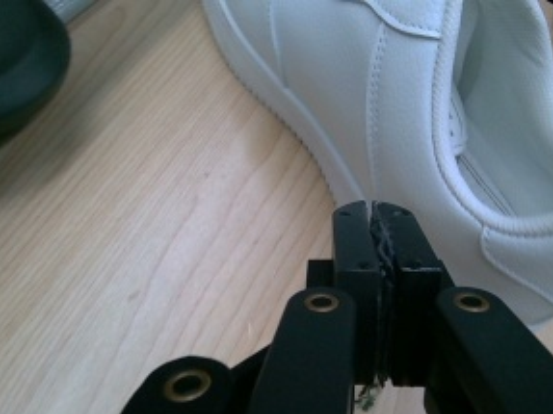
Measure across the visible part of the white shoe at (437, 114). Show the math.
True size ≈ 11.3 cm
Endpoints: (335, 198), (546, 27)
Size in the image = sqrt((546 - 335)^2 + (198 - 27)^2) = 272 px
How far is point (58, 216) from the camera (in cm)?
17.4
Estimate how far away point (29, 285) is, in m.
0.160
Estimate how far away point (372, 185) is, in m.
0.175
